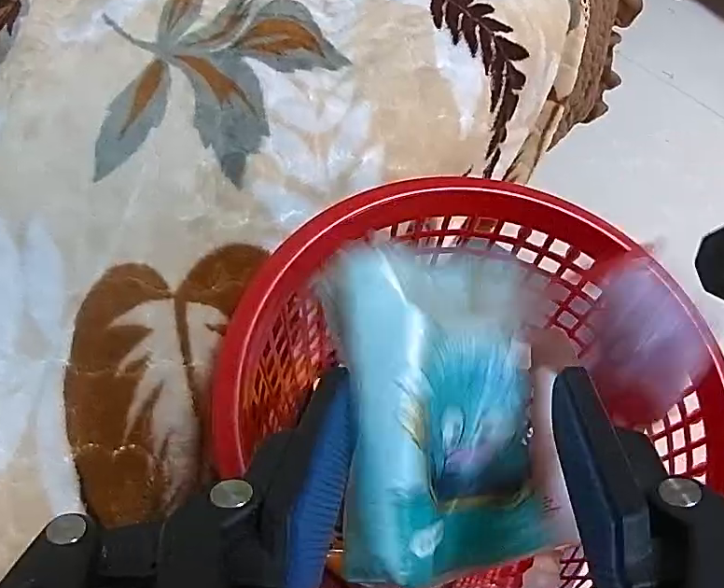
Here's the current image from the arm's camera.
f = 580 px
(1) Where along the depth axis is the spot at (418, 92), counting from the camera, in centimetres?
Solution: 30.3 centimetres
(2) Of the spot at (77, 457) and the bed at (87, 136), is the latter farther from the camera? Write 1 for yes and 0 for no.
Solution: 1
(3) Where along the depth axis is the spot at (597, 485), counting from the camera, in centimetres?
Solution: 7.9 centimetres
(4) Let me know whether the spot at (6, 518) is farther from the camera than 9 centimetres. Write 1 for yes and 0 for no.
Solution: 1
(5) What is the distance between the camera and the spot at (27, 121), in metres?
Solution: 0.241 metres
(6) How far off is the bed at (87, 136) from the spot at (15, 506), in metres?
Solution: 0.164 metres
